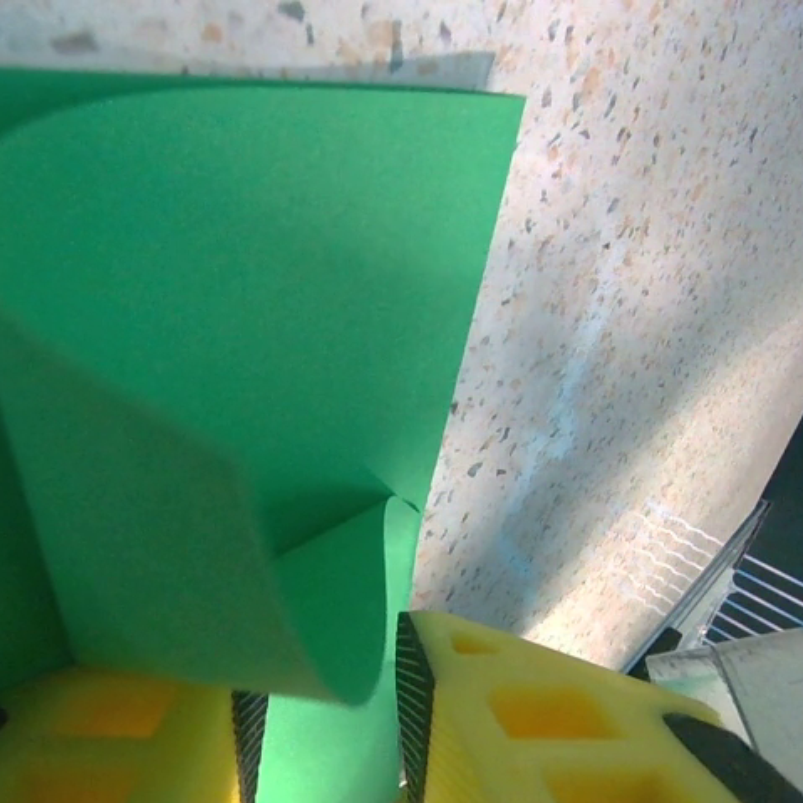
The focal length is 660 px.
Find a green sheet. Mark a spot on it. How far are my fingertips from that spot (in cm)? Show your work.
Where the fingertips would meet: pixel (330, 641), depth ≈ 9.3 cm
Green sheet: pixel (297, 233), depth ≈ 6.6 cm
Ahead = object depth - fingertip depth = 6.6 - 9.3 = -2.7 cm
Right of the fingertips ≈ -0.4 cm
Down from the fingertips ≈ -5.1 cm
Straight-line distance = √(ahead² + right² + down²) = √((-2.7)² + (-0.4)² + (-5.1)²) = 5.8 cm
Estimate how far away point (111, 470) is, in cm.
6.2
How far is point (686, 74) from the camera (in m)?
0.117
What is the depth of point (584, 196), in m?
0.109
